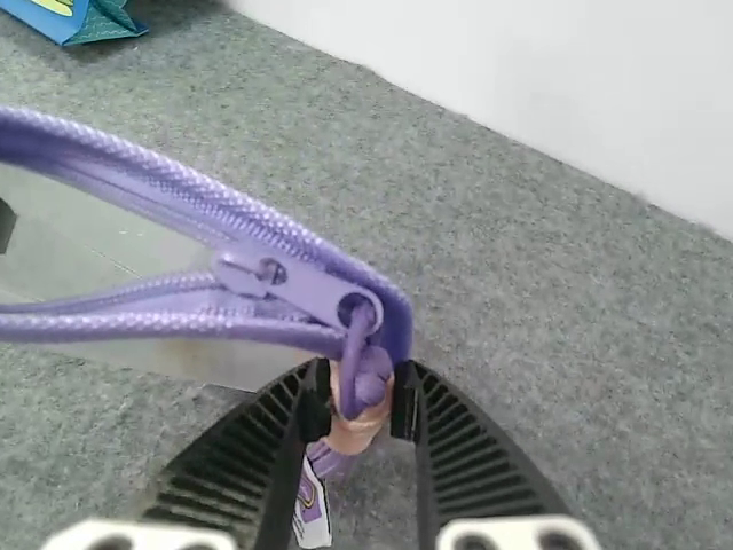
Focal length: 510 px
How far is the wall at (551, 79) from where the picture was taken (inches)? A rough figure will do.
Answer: 16 in
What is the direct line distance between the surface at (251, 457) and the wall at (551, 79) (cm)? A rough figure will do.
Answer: 39 cm
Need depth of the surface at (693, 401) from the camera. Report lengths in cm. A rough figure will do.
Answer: 30 cm
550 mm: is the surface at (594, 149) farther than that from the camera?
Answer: no
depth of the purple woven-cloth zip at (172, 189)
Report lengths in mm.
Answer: 102 mm
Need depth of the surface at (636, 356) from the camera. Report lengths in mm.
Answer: 309 mm
